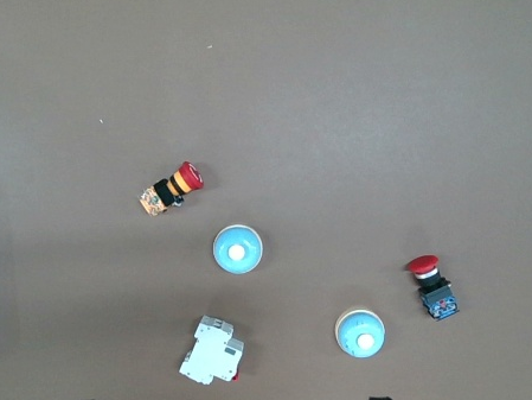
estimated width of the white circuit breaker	5.8 cm
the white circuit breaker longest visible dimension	8.4 cm
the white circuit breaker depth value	58.6 cm
